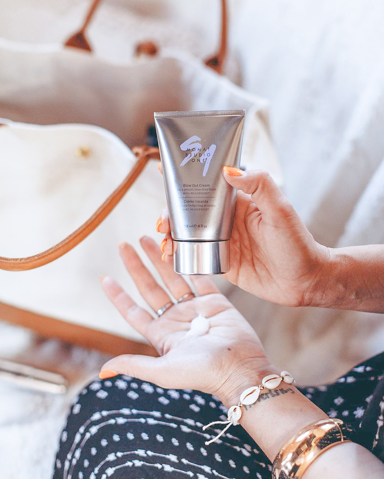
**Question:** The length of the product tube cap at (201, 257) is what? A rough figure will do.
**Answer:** 5 cm

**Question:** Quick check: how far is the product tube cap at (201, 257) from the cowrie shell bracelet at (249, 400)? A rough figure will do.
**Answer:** 14 cm

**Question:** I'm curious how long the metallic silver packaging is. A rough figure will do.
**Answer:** 13 cm

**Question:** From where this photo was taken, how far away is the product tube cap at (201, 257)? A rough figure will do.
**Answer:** 45 cm

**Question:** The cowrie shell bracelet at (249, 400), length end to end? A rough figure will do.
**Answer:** 10 cm

